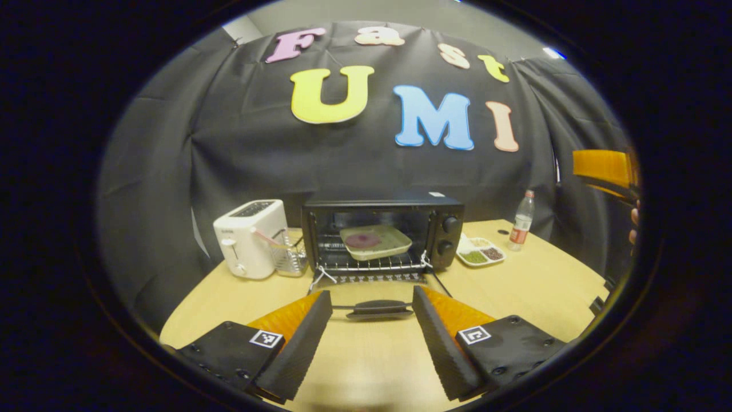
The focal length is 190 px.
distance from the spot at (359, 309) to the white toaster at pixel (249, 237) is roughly 28.9 cm
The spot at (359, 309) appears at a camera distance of 27.1 cm.
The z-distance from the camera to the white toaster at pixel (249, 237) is 34.4 cm.
